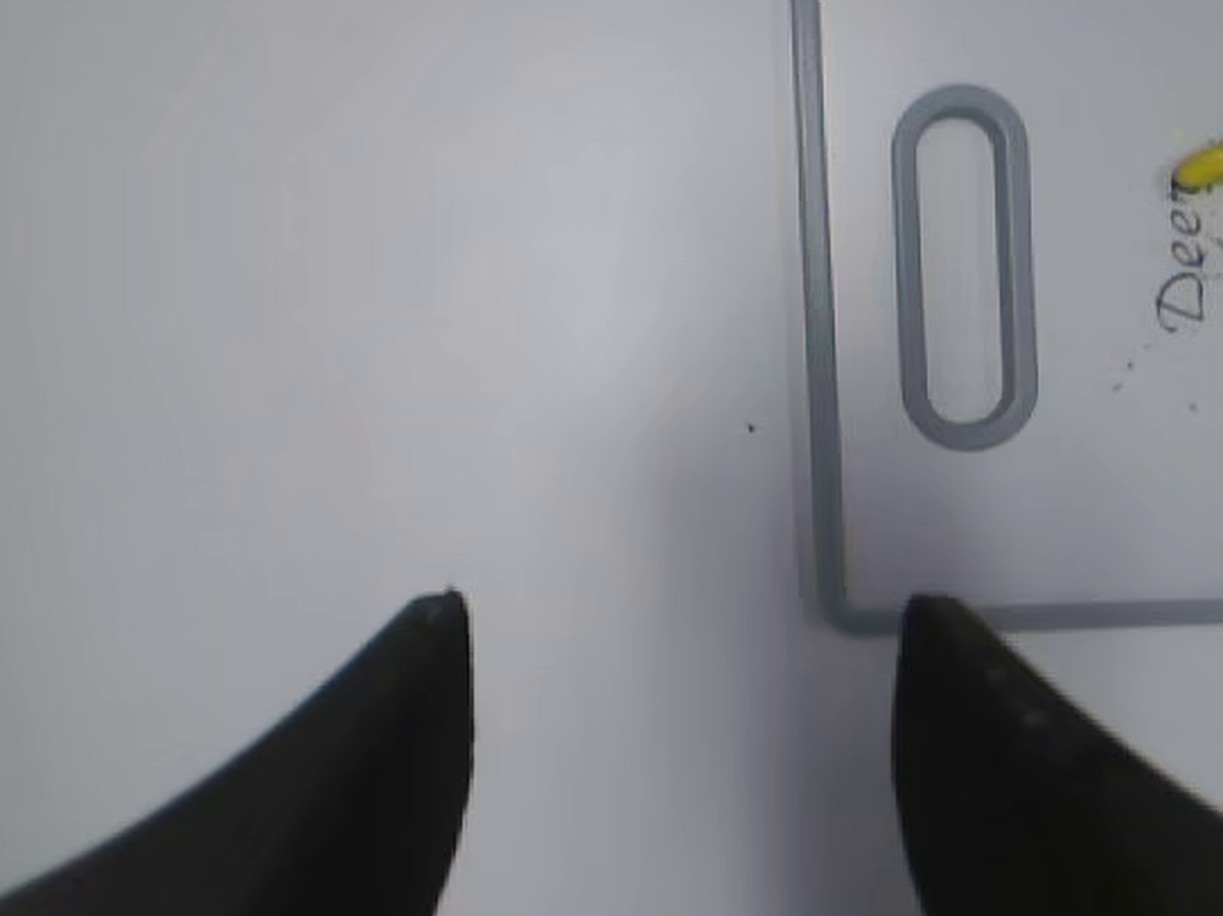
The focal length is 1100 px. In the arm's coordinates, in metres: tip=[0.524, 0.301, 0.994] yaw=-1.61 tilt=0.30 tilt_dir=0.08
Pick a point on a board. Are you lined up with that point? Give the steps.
Board: at (1172, 483)
Spot straight below the gripper: (699, 441)
Offset right in the image ≈ 0.141 m
Offset up in the image ≈ -0.007 m
Image right, in the arm's axes = (cos(yaw), sin(yaw)) = (cos(-1.61), sin(-1.61)) = (-0.039, -0.999)
Image up, in the arm's axes = (-sin(yaw), cos(yaw)) = (0.999, -0.039)
Move = offset right * image right + offset up * image up = 0.141 * (-0.039, -0.999) + (-0.007) * (0.999, -0.039) = (-0.012, -0.141) m
New position = tip + move = (0.524, 0.301) + (-0.012, -0.141) = (0.512, 0.160) m
Distance to move = sqrt((-0.012)^2 + (-0.141)^2) = 0.142 m
Lined up (within 0.02 m)? 0.142 >= 0.02, so no
